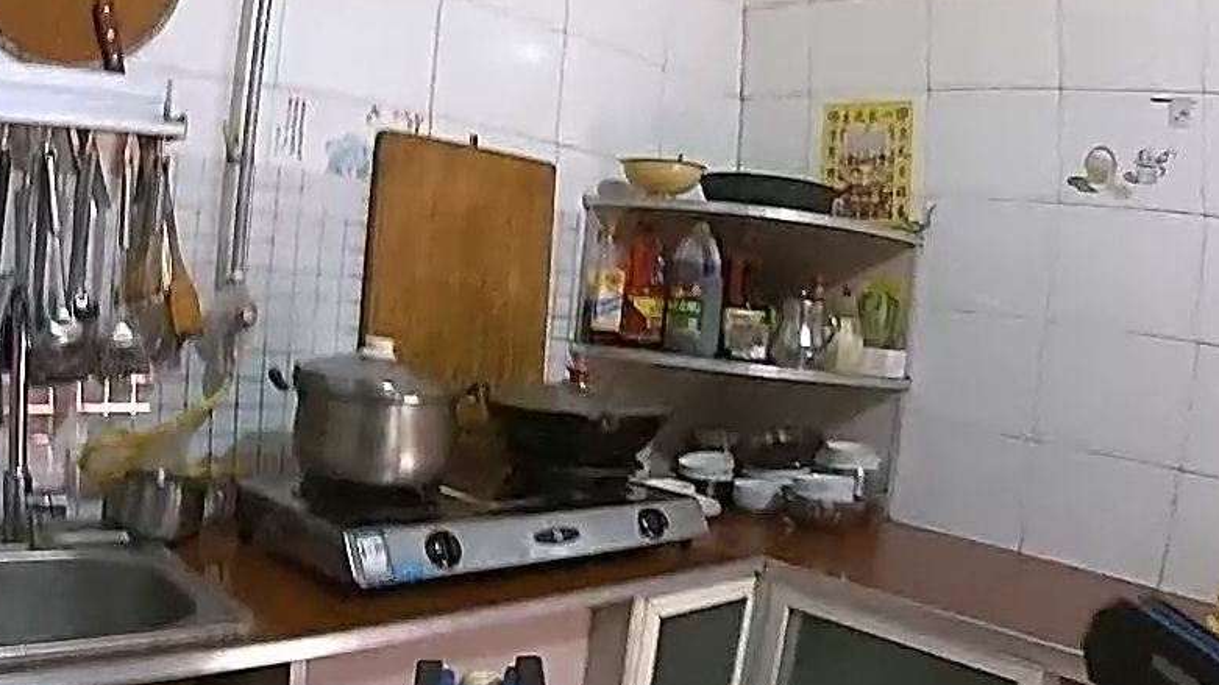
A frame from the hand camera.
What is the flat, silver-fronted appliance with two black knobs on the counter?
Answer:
It is a two-burner gas stove.
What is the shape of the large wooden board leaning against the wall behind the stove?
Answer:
The board is rectangular with rounded corners.
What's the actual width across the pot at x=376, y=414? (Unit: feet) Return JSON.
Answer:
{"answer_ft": 0.8}
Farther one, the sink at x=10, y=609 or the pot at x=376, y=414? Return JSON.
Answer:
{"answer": "pot"}
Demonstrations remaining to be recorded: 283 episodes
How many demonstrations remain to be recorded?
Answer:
There are 283 episodes remaining to be recorded.
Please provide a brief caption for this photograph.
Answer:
A tiled kitchen corner with cookware
